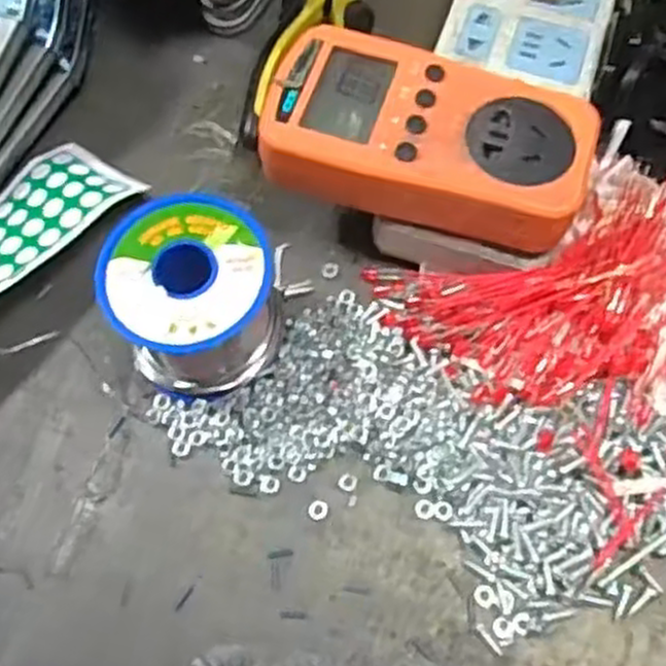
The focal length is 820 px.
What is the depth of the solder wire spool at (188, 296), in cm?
33.6
